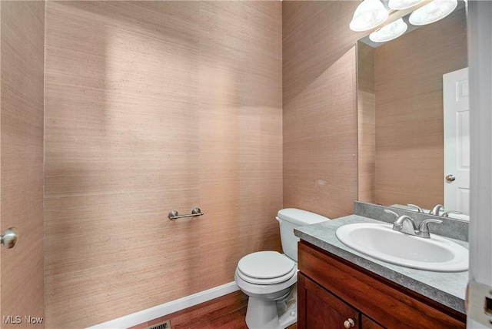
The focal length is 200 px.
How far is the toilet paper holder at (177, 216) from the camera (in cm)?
152.6
